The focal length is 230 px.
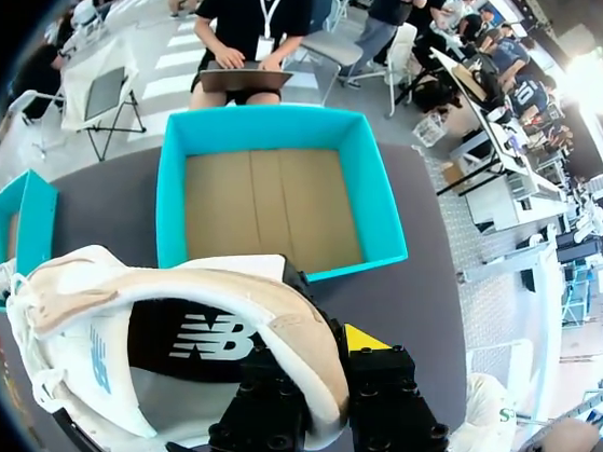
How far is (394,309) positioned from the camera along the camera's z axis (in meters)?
0.46

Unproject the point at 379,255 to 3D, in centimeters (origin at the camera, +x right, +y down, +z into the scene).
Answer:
(14.8, 5.5, 41.5)

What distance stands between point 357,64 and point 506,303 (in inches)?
113.86

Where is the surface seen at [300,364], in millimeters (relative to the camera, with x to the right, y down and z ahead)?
(-2, 46, 66)

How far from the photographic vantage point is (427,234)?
1.800ft

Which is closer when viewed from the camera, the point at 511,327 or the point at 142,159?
the point at 142,159

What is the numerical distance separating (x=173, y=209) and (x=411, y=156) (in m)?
0.65

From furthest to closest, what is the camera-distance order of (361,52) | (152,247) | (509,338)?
(509,338) > (361,52) > (152,247)

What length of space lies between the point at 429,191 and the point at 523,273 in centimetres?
297.6

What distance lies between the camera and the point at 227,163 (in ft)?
1.49

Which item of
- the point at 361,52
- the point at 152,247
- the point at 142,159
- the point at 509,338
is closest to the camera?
the point at 152,247

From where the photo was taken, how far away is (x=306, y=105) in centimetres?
157.7

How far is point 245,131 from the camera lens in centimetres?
41.0

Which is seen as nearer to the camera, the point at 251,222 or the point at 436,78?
the point at 251,222

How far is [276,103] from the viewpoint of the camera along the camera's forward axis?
2.705 feet

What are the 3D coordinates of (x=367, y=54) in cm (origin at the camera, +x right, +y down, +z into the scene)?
(48.2, -144.1, 143.2)

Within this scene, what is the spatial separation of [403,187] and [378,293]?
30.5 centimetres

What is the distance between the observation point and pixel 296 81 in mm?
1634

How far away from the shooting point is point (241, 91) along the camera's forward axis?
31.51 inches

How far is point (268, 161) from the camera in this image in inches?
18.85

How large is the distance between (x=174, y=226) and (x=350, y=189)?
0.37 meters

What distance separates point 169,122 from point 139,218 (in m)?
0.20

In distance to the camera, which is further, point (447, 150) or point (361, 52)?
point (447, 150)
